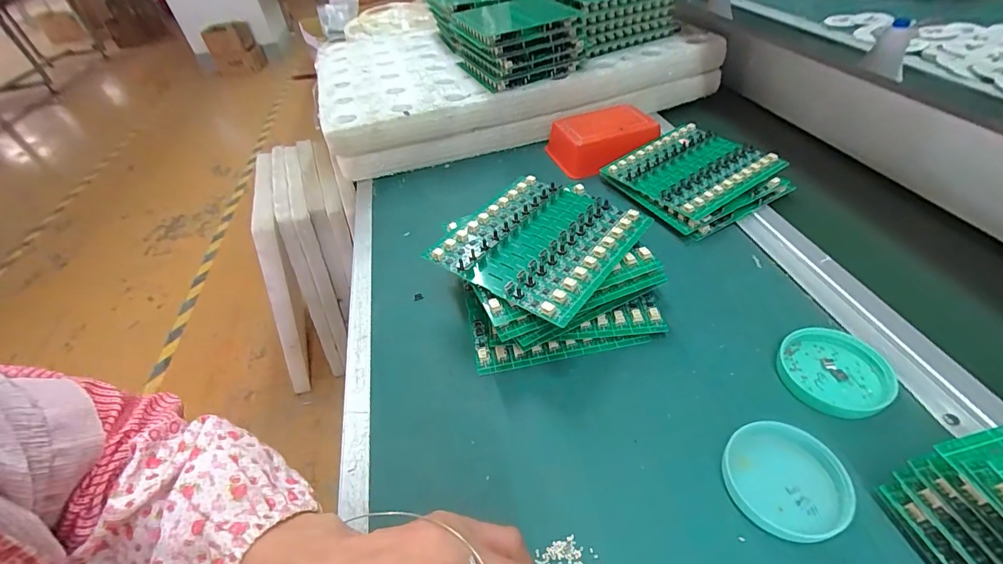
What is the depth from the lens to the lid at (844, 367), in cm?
30.0
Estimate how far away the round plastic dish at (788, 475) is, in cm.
25.3
